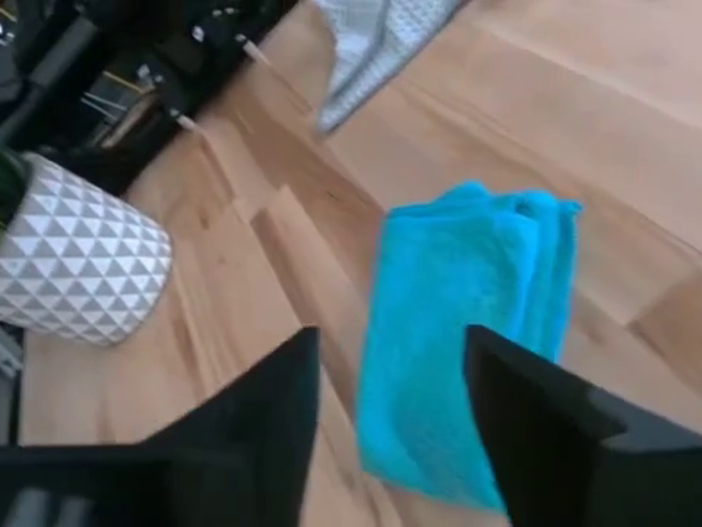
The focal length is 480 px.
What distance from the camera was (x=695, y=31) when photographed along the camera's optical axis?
0.774 ft

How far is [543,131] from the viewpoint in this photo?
26.1cm

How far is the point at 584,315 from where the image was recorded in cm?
20.9

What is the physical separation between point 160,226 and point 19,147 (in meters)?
0.50

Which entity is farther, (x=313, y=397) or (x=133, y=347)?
(x=133, y=347)

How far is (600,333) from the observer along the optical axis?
20.3 cm

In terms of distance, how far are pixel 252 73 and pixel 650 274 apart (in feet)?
1.35

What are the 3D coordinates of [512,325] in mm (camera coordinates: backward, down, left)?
(-199, 26, -68)

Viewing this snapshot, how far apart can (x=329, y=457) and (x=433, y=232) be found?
0.13 metres

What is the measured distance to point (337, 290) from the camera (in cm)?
29.7

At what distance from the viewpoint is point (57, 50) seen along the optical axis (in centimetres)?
77.1

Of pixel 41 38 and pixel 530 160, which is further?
pixel 41 38

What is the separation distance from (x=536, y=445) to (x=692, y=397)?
5.74 inches

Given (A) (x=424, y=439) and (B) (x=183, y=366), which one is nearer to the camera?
(A) (x=424, y=439)

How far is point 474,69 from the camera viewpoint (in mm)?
311

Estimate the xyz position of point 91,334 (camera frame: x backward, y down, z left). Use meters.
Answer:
(-0.386, 0.058, 0.213)

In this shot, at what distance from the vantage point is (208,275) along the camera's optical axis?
1.249 feet

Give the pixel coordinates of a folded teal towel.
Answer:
(461, 330)

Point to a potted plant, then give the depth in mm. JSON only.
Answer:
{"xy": [37, 242], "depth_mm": 321}
